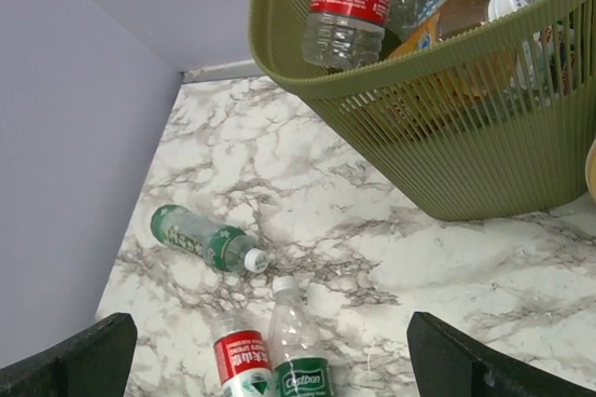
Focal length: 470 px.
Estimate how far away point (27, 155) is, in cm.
75.1
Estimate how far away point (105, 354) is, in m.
0.12
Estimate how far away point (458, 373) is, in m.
0.10
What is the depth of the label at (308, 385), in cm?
51.5
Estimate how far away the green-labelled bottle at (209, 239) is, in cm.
64.3
